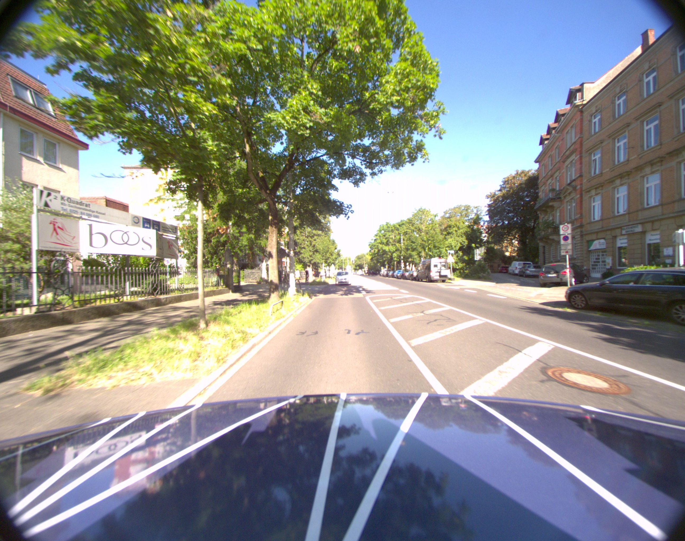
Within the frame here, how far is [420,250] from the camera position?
40388 millimetres

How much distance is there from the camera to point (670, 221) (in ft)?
49.4

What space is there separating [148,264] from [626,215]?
30.9 metres

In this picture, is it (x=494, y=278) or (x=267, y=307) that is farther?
(x=494, y=278)

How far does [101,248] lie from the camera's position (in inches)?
314

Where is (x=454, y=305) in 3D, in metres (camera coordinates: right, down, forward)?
(4.71, 1.37, 10.24)

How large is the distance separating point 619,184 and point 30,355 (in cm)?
3146

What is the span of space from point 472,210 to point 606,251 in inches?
1959

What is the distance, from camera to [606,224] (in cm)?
1977

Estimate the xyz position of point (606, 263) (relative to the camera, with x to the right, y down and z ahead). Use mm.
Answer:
(21419, -809, 19598)

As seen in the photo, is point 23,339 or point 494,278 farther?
point 494,278

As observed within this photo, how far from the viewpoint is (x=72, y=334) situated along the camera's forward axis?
18.7 ft

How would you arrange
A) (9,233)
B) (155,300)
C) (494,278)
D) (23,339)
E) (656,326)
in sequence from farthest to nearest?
(494,278) → (155,300) → (9,233) → (656,326) → (23,339)

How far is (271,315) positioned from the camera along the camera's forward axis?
318 inches

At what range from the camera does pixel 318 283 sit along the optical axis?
26.2 m

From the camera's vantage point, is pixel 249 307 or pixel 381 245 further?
pixel 381 245

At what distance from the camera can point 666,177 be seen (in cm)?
1528

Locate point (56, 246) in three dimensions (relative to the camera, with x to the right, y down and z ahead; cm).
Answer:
(-835, -78, 699)

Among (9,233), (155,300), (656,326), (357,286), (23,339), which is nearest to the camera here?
(23,339)

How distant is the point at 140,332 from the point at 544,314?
12289 mm

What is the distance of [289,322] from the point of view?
782 cm

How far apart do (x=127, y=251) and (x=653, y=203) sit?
98.1 feet

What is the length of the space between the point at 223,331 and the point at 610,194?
28933mm
